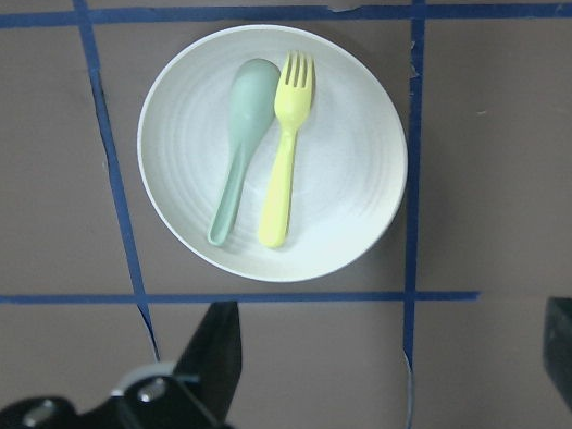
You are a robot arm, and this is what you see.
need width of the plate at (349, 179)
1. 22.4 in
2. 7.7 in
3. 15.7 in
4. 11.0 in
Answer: 2
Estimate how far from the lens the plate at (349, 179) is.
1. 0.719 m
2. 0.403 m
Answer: 2
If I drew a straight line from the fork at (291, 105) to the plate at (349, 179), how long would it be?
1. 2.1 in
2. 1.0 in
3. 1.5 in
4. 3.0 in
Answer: 4
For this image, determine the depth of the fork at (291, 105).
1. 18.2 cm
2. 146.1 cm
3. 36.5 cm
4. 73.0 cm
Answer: 3
